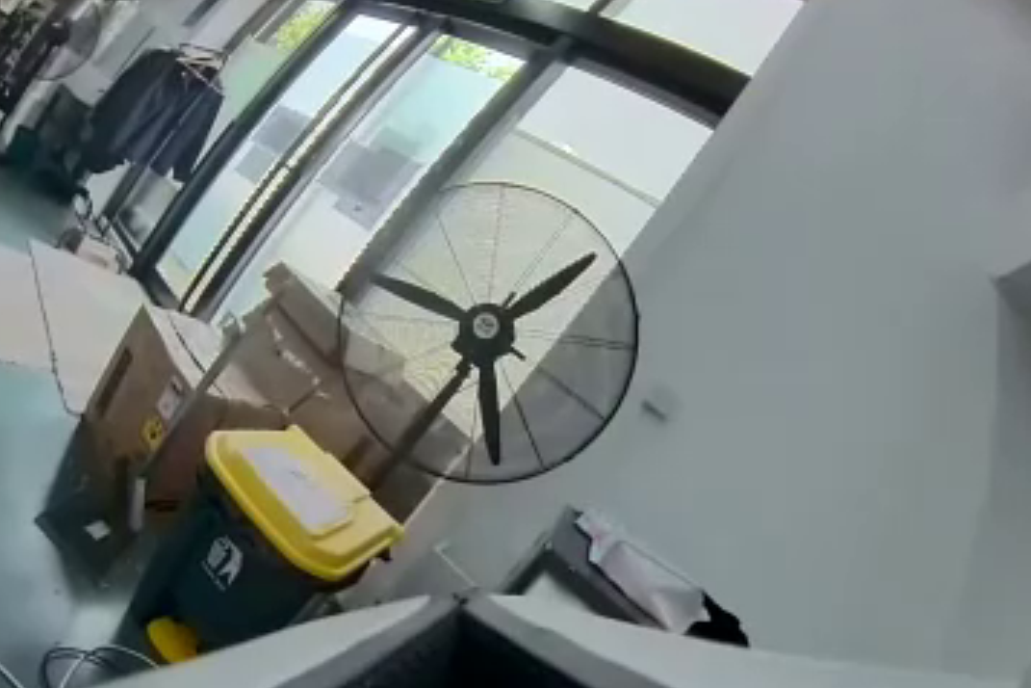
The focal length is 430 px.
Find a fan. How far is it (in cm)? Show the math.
Location: (483, 342)
Opposite edges: (486, 183), (492, 480)
Size in pixels = sqrt((492 - 486)^2 + (480 - 183)^2) = 297 px
Real size: about 79.4 cm
Distance from the camera = focal length * real size / size in pixels = 430 * 79.4 / 297 = 115.0 cm
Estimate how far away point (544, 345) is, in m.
1.165
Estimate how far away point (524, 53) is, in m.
1.995
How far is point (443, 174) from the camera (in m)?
1.997
